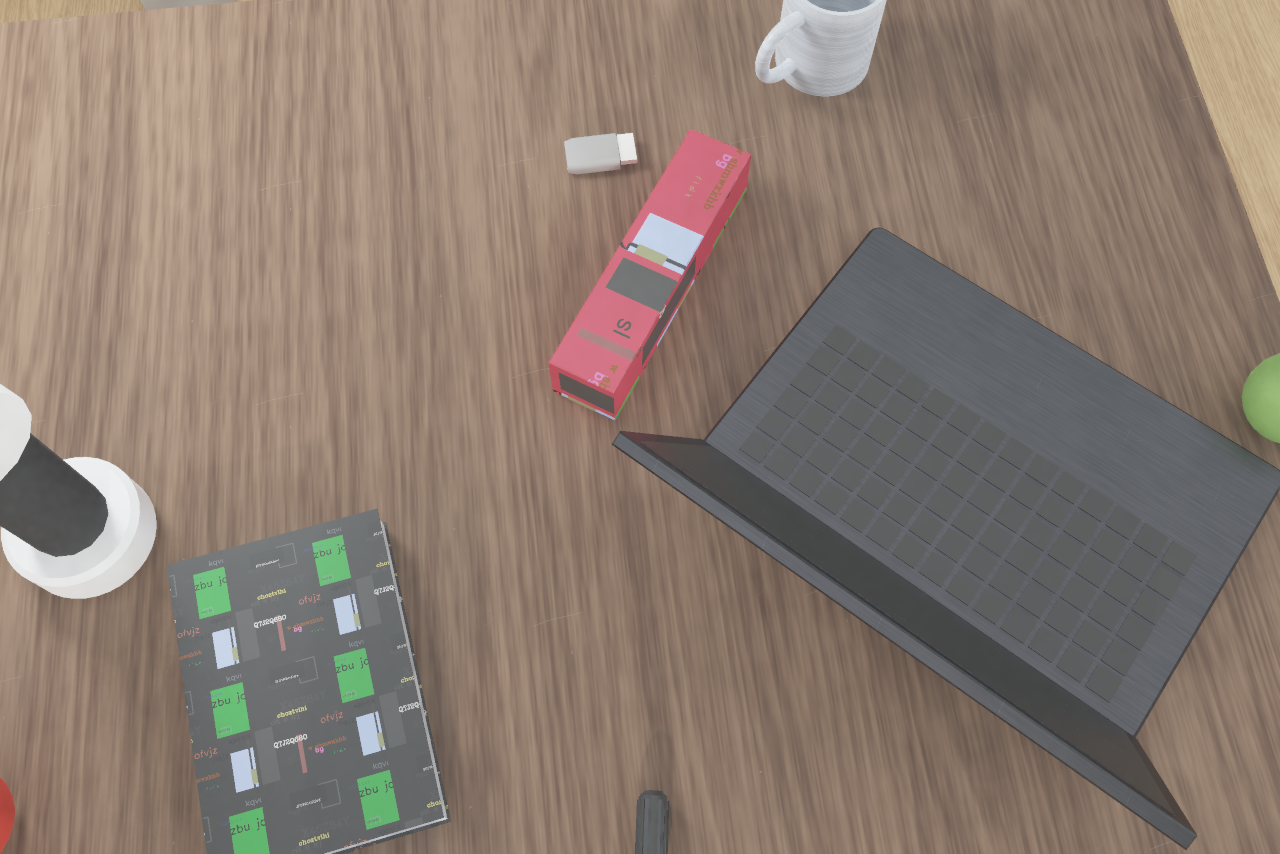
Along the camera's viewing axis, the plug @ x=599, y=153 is 84.3 centimetres out.
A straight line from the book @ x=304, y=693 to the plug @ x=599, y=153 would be 41.6 centimetres long.
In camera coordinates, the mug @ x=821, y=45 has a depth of 82.8 centimetres.
